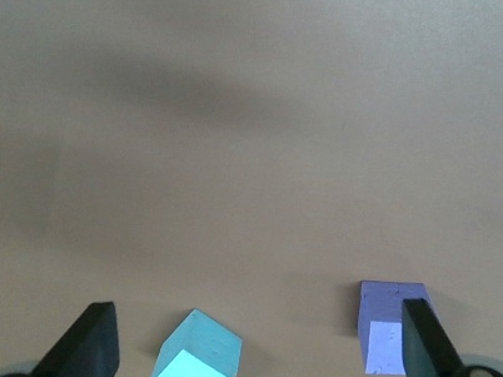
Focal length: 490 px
Measured horizontally, which is nearer the right border of the photo: the light blue block located at (194, 372) or the purple block located at (381, 297)? -> the purple block
If this image were projected onto a see-through screen, is the purple block located at (381, 297) on the right or left for viewers behind the screen? -> left
In the camera view, is neither 'the gripper is right of the light blue block located at (194, 372)' nor 'the light blue block located at (194, 372) is left of the gripper' false? -> yes
Does a band rising from the image's bottom edge touch the purple block located at (381, 297) before it touches the light blue block located at (194, 372)? -> no
